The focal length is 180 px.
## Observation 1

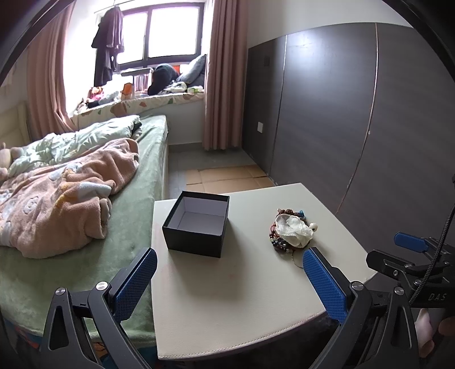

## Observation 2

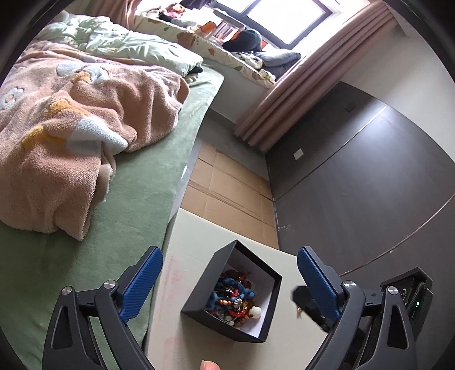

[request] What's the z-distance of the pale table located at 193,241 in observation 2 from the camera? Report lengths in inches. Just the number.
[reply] 10.3
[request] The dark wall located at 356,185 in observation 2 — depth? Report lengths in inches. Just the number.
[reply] 30.3
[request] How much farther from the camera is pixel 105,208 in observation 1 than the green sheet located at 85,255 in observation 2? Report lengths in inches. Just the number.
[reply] 6.9
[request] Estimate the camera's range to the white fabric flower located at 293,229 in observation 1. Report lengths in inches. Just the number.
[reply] 12.3
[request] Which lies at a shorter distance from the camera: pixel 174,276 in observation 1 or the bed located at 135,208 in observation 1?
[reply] pixel 174,276 in observation 1
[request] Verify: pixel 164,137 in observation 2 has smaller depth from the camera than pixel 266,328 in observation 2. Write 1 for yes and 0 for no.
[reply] 0
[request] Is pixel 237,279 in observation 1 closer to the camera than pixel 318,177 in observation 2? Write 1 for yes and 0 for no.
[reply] 1
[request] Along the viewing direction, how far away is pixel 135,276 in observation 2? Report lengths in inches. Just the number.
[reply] 2.9
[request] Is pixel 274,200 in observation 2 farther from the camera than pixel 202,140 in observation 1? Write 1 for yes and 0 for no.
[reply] 0
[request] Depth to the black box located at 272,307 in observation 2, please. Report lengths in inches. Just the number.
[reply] 8.2
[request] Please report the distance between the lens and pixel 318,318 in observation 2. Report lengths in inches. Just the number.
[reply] 4.2
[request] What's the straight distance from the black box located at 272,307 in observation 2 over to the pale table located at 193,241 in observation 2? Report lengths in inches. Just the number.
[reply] 6.1
